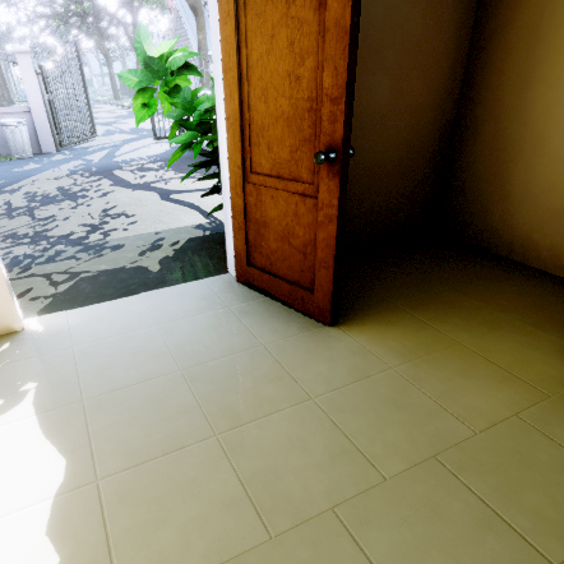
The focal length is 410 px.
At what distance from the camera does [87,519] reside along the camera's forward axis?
136 cm

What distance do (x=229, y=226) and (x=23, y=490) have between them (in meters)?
2.11

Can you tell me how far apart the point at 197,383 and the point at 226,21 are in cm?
201

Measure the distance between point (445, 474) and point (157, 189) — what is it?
702 centimetres

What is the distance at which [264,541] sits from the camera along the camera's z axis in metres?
1.31

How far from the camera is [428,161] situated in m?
3.76

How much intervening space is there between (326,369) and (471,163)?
8.21 ft

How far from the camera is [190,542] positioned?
51.0 inches

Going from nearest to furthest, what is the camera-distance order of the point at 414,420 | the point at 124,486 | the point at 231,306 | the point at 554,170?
the point at 124,486, the point at 414,420, the point at 231,306, the point at 554,170

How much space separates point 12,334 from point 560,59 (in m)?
4.00

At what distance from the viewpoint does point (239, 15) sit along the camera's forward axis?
2359 millimetres

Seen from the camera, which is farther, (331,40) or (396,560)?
(331,40)

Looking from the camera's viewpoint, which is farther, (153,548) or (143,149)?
(143,149)

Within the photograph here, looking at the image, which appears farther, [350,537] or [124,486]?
[124,486]

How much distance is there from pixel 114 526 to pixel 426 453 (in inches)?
48.6

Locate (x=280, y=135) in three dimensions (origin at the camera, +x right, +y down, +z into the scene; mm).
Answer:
(-18, -823, 2413)

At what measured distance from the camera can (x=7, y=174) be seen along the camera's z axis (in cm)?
908

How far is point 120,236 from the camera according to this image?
518cm

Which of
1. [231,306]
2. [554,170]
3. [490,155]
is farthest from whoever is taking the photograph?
[490,155]

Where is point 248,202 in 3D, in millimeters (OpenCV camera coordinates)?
(-234, -522, 2778)

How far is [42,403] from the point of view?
1.90 meters

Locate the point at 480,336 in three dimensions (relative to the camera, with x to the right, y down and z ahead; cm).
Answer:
(116, 33, 245)

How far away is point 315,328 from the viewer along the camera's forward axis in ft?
8.30
